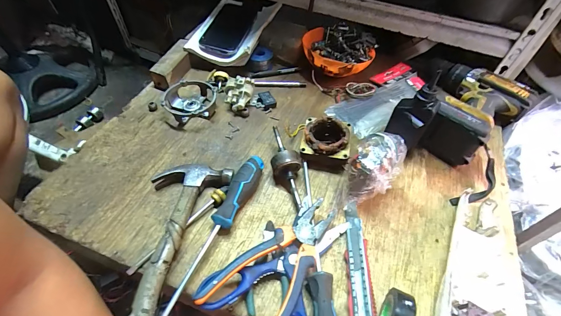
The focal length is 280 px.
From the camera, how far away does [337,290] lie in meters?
0.331

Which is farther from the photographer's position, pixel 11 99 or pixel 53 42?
pixel 53 42

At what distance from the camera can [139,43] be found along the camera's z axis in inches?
40.17

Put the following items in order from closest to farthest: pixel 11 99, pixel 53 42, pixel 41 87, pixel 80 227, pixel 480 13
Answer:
pixel 80 227 → pixel 11 99 → pixel 480 13 → pixel 41 87 → pixel 53 42

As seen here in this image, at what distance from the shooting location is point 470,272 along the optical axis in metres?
0.344

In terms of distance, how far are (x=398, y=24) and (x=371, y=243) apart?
1.613 feet

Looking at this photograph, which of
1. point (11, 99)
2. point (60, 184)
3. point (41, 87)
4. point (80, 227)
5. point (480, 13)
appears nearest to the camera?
point (80, 227)

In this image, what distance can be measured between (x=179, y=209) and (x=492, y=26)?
648 mm

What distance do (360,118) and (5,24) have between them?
1.421m

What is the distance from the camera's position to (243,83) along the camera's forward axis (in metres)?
0.503

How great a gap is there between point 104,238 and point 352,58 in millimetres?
507

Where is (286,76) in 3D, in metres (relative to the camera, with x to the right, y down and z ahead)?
(0.012, -0.170, 0.584)

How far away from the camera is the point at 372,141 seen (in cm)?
38.1

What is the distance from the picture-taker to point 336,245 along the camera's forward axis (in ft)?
1.193

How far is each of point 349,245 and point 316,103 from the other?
28.1 centimetres

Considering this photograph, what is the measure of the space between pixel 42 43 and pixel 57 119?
1.273ft

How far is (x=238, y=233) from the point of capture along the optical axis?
0.374 m

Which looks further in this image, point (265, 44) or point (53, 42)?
point (53, 42)

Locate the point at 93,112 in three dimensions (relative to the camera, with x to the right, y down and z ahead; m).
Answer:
(-0.594, -0.145, 0.893)

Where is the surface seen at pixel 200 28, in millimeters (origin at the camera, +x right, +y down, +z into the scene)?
(-170, -275, 599)

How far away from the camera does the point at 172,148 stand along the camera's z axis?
1.504ft

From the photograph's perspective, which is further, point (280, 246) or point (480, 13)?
point (480, 13)

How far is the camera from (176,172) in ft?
1.326
